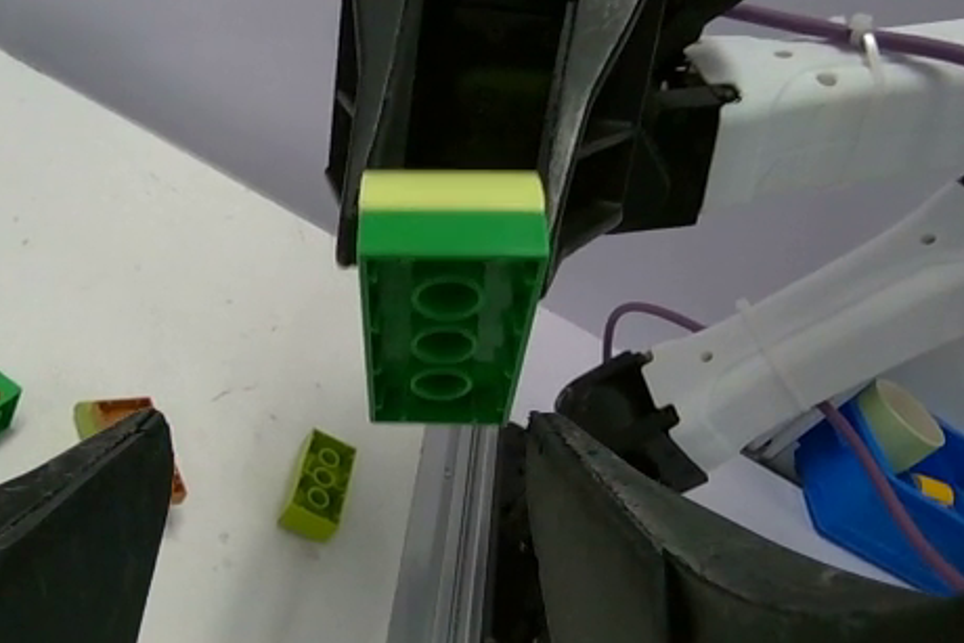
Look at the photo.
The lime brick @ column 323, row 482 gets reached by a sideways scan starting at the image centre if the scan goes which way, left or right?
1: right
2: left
2: left

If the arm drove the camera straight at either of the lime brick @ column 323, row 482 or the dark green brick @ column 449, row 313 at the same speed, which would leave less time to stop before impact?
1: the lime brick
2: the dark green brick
2: the dark green brick

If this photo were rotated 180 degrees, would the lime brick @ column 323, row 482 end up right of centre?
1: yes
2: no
1: yes

